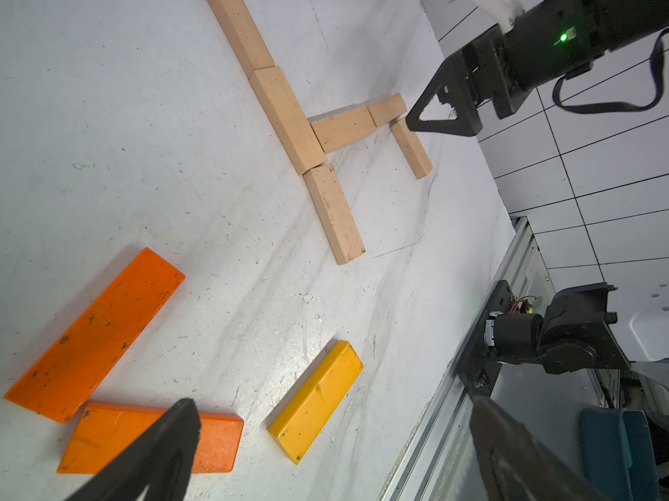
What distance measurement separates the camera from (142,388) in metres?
0.168

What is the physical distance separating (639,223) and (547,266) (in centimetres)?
16.2

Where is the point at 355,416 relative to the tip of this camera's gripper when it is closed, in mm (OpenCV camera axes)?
(21, 93, 166)

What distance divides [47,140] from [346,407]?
27.9 centimetres

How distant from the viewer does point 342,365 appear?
9.56 inches

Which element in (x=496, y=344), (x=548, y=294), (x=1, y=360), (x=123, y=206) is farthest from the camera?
(x=548, y=294)

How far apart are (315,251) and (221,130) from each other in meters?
0.123

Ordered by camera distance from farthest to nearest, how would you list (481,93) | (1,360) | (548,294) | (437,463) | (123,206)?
(548,294) → (437,463) → (481,93) → (123,206) → (1,360)

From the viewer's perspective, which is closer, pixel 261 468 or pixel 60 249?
pixel 60 249

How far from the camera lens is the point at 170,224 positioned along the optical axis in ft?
0.627

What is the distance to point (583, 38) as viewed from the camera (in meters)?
0.212

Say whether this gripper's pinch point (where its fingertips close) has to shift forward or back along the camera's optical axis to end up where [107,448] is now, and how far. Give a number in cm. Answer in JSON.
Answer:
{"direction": "forward", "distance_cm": 4.8}

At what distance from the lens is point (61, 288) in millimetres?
153

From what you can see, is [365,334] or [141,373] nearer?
[141,373]

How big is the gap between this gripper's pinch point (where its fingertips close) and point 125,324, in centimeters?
13.2

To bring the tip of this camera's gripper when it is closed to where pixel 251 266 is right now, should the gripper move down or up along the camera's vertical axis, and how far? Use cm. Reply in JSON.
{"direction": "up", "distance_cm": 3.8}

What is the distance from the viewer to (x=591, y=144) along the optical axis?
480 mm

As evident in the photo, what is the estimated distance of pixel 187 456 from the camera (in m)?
0.088

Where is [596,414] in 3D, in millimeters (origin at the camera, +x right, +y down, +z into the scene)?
(501, 295, 551)

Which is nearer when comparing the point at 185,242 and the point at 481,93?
the point at 185,242

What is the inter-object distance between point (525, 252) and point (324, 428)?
0.528 meters

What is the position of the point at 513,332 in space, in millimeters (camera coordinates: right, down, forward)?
(239, 103, 384)

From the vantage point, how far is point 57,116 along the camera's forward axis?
163 mm

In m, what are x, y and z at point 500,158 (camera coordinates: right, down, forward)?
(0.329, -0.171, 0.570)

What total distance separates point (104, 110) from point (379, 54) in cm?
33.4

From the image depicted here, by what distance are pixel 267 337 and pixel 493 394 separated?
355 millimetres

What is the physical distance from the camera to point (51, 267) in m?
0.151
